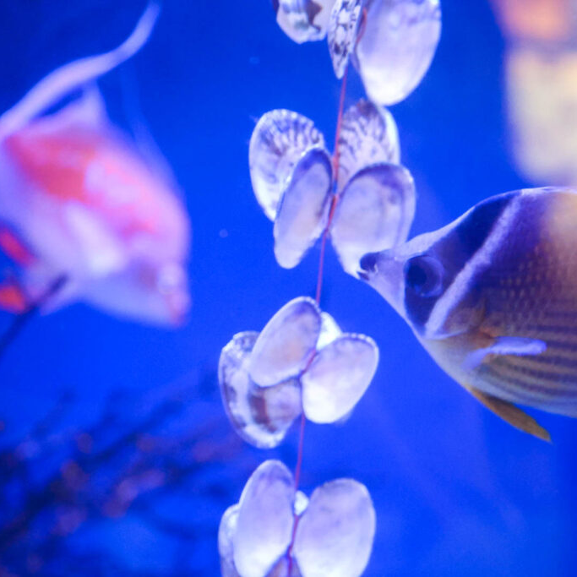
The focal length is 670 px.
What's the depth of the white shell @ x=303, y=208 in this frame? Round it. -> 19 cm
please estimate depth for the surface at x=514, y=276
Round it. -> 16 cm
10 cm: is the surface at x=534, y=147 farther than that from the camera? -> yep
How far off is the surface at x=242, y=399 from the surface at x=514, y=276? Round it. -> 9 cm
